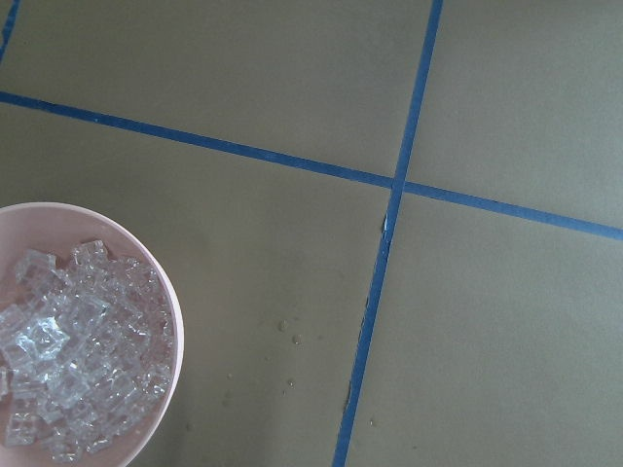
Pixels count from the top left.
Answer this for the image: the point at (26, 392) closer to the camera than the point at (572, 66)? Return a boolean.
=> true
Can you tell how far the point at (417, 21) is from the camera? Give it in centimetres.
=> 43.5
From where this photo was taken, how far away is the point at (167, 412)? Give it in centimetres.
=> 38.9
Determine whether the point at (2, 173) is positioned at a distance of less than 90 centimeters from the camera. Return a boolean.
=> true
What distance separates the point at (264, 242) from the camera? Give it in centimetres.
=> 40.7
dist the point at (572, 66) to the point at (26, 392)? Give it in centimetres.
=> 55.4
